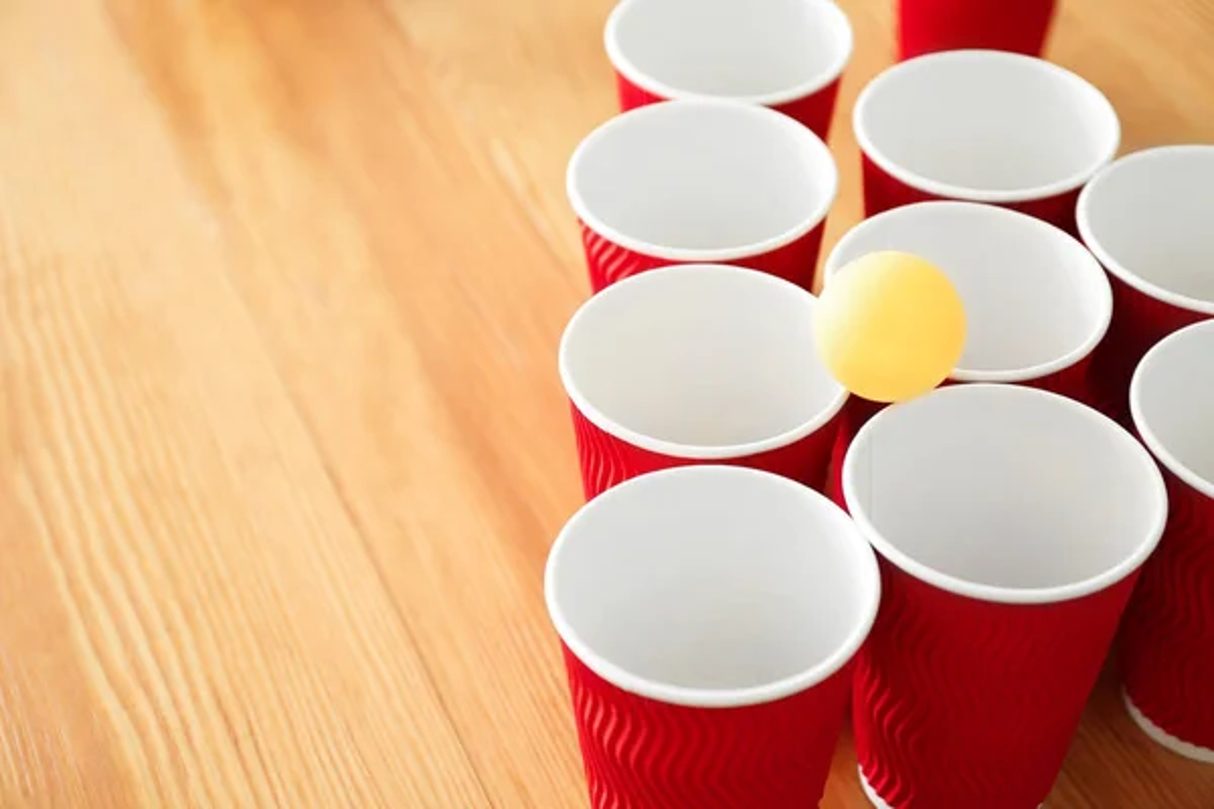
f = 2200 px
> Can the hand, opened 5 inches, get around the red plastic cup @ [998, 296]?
yes
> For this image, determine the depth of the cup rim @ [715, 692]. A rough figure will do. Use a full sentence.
From the viewpoint of this photo, the cup rim @ [715, 692] is 21 inches away.
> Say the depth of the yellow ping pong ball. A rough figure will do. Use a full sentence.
Seen from the camera, the yellow ping pong ball lies at a depth of 22 inches.
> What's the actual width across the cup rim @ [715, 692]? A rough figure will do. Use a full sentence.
The cup rim @ [715, 692] measures 3 inches across.
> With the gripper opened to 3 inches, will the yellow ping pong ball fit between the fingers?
yes
